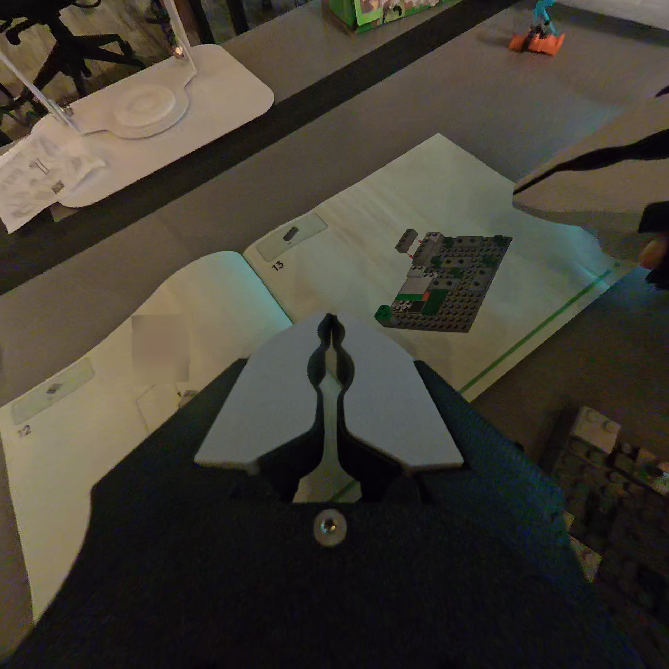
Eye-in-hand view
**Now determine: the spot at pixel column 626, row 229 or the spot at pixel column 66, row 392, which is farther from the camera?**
spot at pixel column 66, row 392

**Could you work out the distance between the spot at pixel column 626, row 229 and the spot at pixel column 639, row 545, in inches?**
5.5

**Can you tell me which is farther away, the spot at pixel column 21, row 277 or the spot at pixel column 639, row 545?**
spot at pixel column 21, row 277

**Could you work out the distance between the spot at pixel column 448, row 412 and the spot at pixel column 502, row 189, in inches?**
8.4

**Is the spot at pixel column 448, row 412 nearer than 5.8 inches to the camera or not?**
Yes.

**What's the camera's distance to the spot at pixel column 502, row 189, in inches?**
8.4

